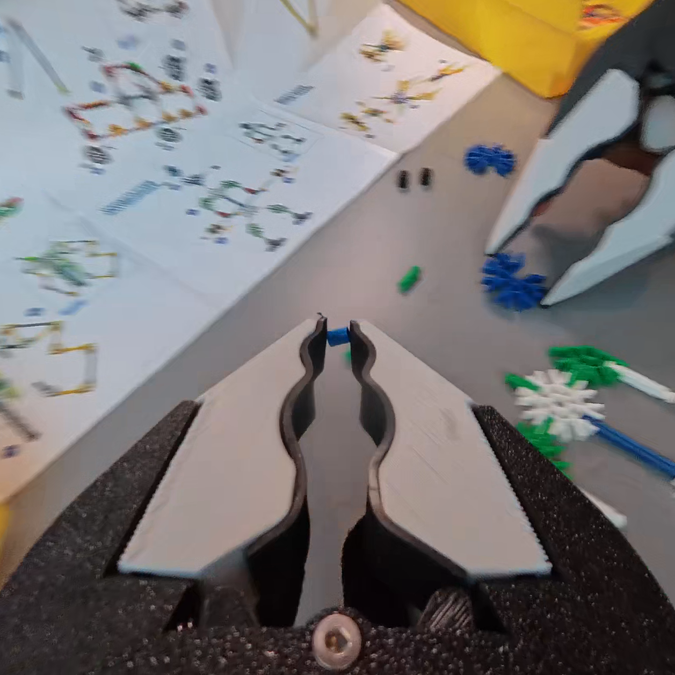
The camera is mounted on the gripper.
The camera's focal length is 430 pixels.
Tell me how far into the scene the point at (285, 147) sits, measured from the camera. Measure in metres. Format: JSON Answer: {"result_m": 0.359}
Is the point at (7, 553) nearer the camera than the point at (88, 378) is? Format: JSON Answer: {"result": true}
What depth does the camera see the point at (312, 477) at? Measure in metres. Format: JSON Answer: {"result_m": 0.198}
Guess how far the point at (453, 238) is from the lens. Measure in metres. Format: JSON Answer: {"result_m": 0.291}
Say the depth of the point at (224, 319). Measure in metres. Format: JSON Answer: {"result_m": 0.255}
Is the point at (108, 406) in excess of 0.4 m from the lens? Format: JSON Answer: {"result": false}
I want to know how far the point at (7, 553) is from the point at (285, 147). Measure in metres. Format: JSON Answer: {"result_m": 0.318}
Not the pixel distance, the real one: how far is the point at (108, 406) from the point at (312, 477)? Measure in metres. Format: JSON Answer: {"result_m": 0.113}
